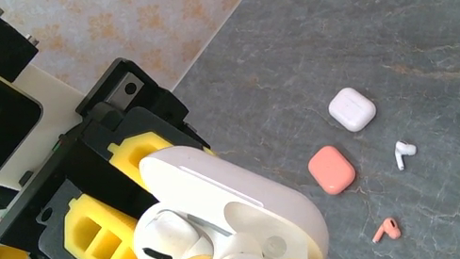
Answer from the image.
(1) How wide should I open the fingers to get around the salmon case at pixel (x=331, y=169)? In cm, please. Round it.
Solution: 6
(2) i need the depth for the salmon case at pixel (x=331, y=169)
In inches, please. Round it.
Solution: 18
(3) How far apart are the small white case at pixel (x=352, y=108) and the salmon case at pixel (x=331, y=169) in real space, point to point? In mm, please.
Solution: 82
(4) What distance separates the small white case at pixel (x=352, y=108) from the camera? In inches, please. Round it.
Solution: 18
